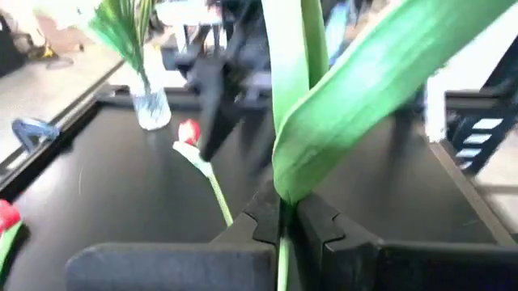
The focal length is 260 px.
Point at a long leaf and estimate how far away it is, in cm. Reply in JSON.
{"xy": [426, 28], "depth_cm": 5.8}
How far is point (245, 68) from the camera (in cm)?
21.8
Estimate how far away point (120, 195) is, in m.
0.41
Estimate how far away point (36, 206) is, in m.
0.39
